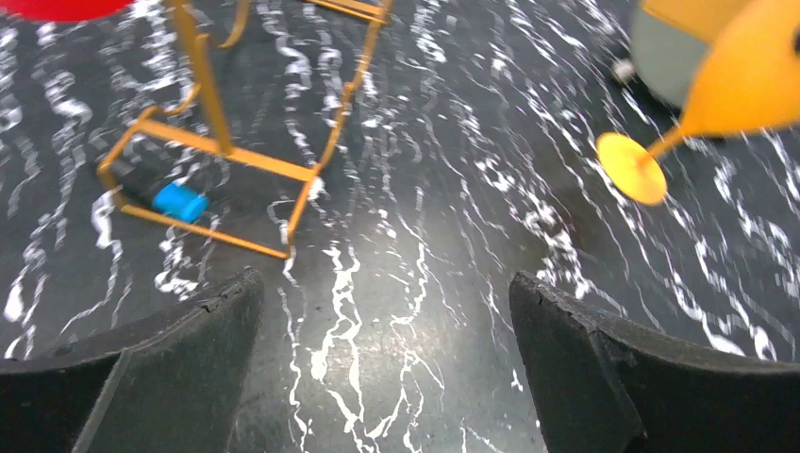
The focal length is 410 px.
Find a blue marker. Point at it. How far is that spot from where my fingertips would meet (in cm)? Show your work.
Where the fingertips would meet: at (386, 279), depth ≈ 14.9 cm
Blue marker: at (165, 195), depth ≈ 33.6 cm
Ahead = object depth - fingertip depth = 33.6 - 14.9 = 18.7 cm
Right of the fingertips ≈ -18.6 cm
Down from the fingertips ≈ -4.6 cm
Distance = √(ahead² + right² + down²) = √(18.7² + (-18.6)² + (-4.6)²) = 26.8 cm
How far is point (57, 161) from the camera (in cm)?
35.0
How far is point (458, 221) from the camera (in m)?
0.40
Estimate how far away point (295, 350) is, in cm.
31.4
